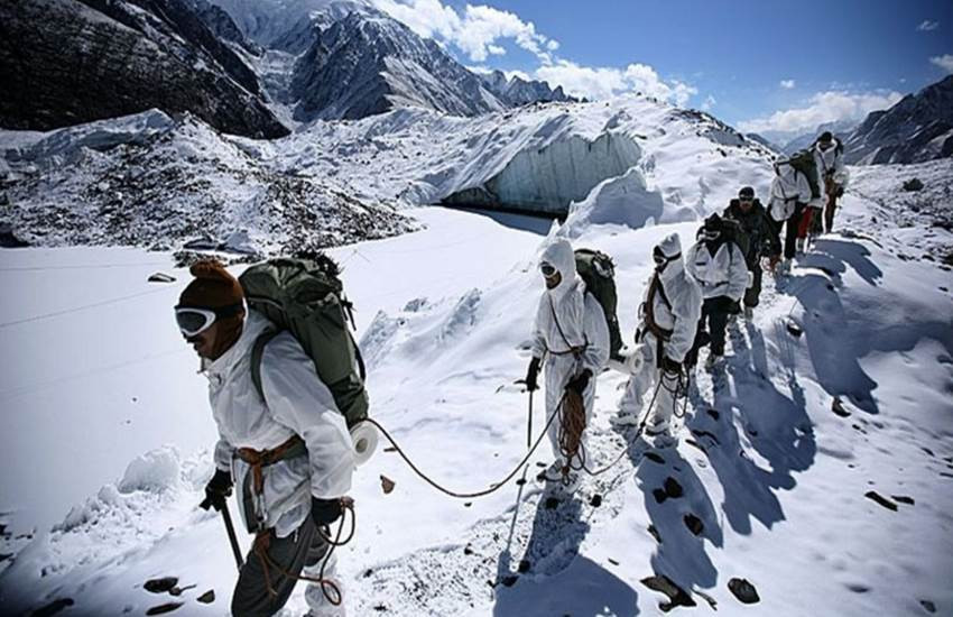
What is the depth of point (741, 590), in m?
3.309
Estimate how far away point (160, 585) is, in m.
3.244
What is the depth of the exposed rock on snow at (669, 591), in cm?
314.8
